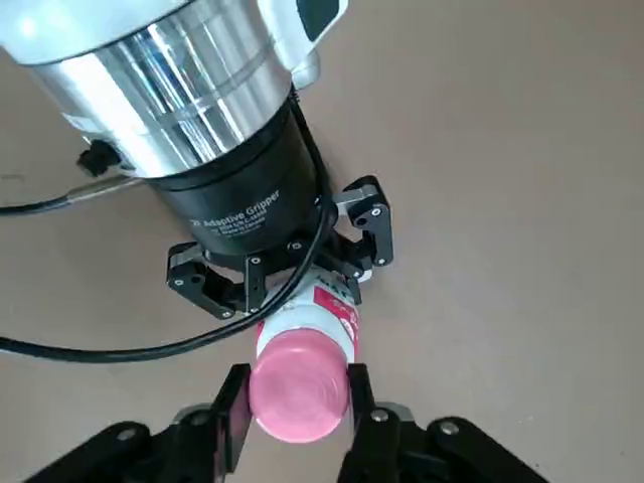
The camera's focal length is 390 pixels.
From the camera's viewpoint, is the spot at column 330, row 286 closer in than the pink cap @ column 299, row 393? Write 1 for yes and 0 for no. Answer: 0
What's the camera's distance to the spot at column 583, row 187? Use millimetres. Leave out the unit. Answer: 346
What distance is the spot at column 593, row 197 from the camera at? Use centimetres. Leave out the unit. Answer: 34.7
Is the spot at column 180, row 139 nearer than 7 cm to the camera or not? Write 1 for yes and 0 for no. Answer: 0
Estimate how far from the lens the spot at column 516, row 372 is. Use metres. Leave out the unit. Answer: 0.361
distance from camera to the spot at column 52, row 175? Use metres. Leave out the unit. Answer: 0.337
